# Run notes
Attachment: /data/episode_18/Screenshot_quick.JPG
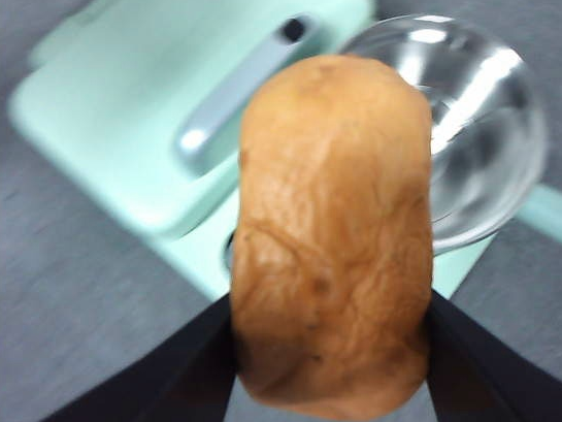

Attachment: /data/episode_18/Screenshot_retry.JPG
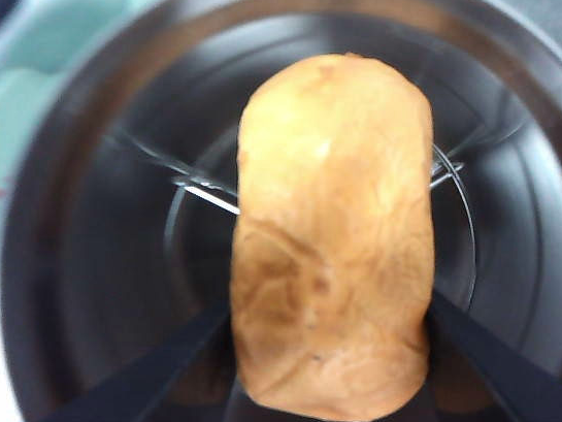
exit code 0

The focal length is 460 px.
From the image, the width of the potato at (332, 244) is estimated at 2 inches.
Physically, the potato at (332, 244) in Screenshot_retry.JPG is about 3 inches in length.
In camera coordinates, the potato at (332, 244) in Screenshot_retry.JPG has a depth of 4 inches.
